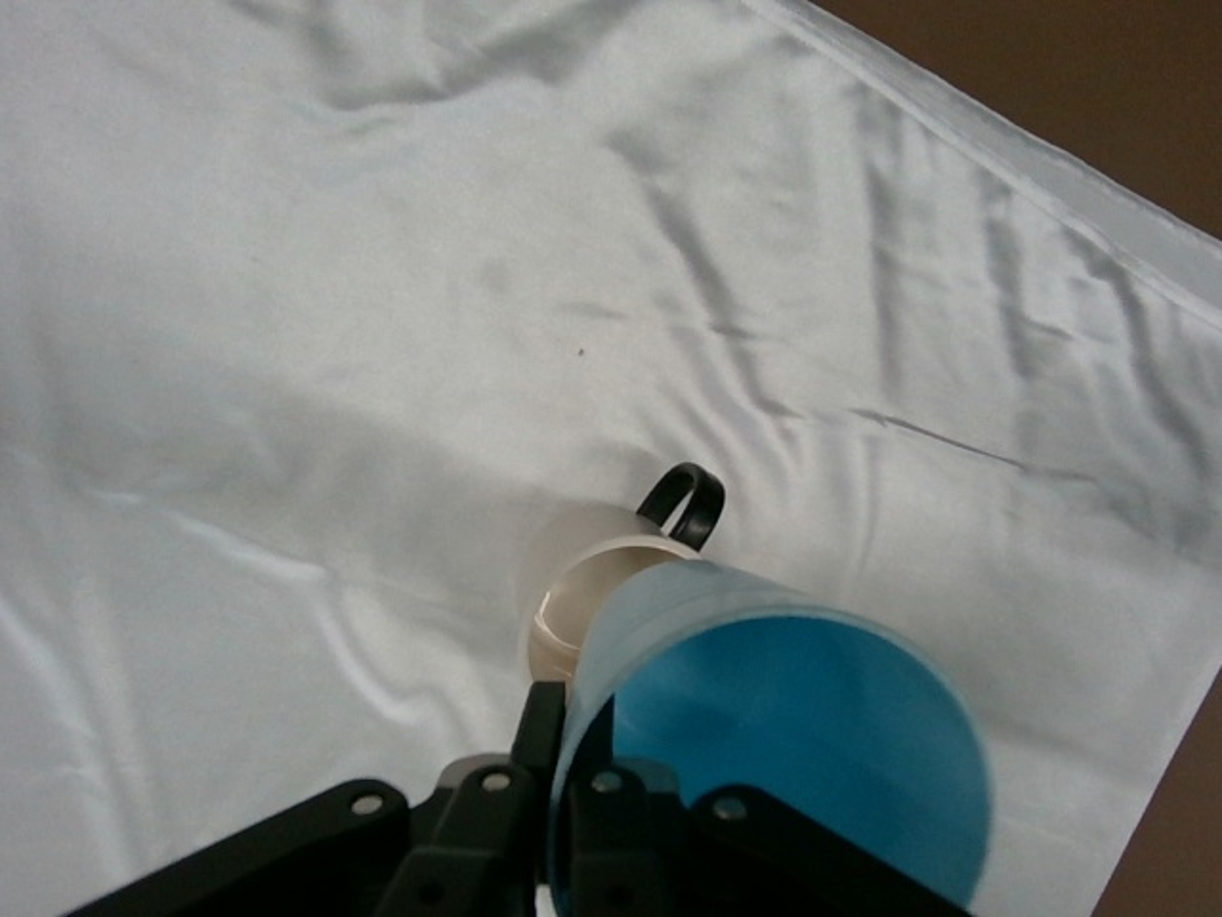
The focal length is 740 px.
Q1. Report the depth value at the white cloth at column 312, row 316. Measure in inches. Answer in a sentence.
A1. The camera is 13.6 inches from the white cloth at column 312, row 316.

